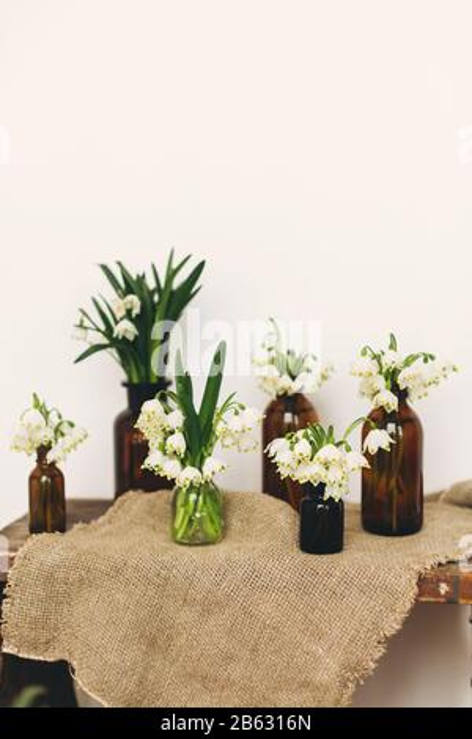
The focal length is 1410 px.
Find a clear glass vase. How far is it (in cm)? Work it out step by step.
Pixel: (197, 514)
Endpoints: (194, 544), (203, 483)
Size in the image = sqrt((203 - 194)**2 + (544 - 483)**2) = 62 px
Physical size ~ 6.7 cm
Distance from the camera = focal length * physical size / size in the image = 1410 * 6.7 / 62 = 152.4 cm
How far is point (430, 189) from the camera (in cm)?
169.6
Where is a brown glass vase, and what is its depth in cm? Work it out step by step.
Pixel: (395, 475)
Endpoints: (389, 535), (401, 392)
Size in the image = sqrt((401 - 389)**2 + (535 - 392)**2) = 144 px
Physical size ~ 15.8 cm
Distance from the camera = focal length * physical size / size in the image = 1410 * 15.8 / 144 = 154.7 cm
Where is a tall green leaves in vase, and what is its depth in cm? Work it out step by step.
Pixel: (139, 349)
Endpoints: (120, 494), (151, 264)
Size in the image = sqrt((151 - 120)**2 + (494 - 264)**2) = 232 px
Physical size ~ 27.5 cm
Distance from the camera = focal length * physical size / size in the image = 1410 * 27.5 / 232 = 167.1 cm
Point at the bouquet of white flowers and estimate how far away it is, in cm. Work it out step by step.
Pixel: (195, 447)
Endpoints: (192, 543), (222, 343)
Size in the image = sqrt((222 - 192)**2 + (543 - 343)**2) = 202 px
Physical size ~ 21.9 cm
Distance from the camera = focal length * physical size / size in the image = 1410 * 21.9 / 202 = 152.9 cm
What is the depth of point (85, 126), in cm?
177.0
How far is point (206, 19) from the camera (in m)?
1.74
